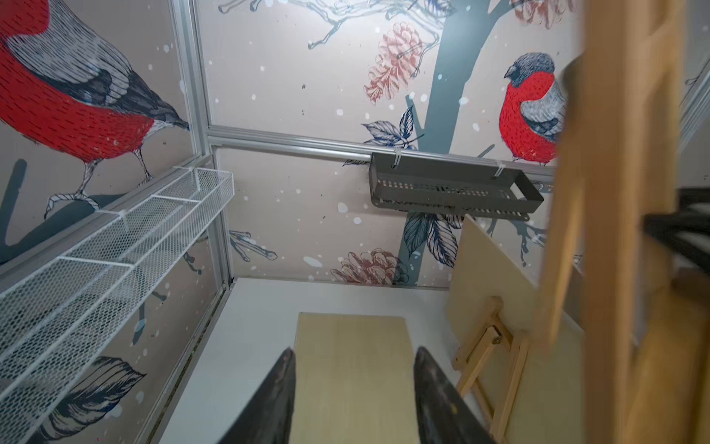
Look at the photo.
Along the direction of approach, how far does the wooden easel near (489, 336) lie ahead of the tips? 23.7 centimetres
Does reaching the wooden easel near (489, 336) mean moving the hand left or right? right
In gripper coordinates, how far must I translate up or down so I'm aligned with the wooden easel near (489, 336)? 28.3 centimetres down
